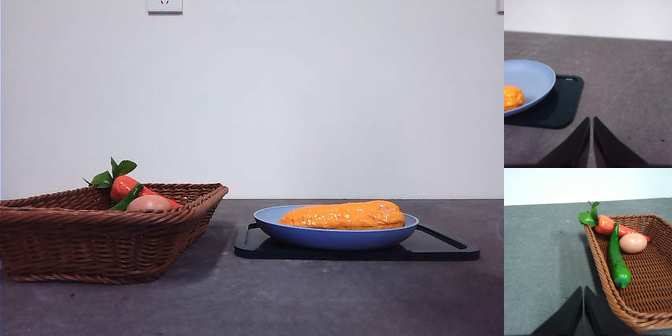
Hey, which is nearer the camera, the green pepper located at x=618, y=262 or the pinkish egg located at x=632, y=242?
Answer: the green pepper
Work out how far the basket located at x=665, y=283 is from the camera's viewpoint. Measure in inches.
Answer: 11.3 inches
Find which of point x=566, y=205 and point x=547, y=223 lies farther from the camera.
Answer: point x=566, y=205
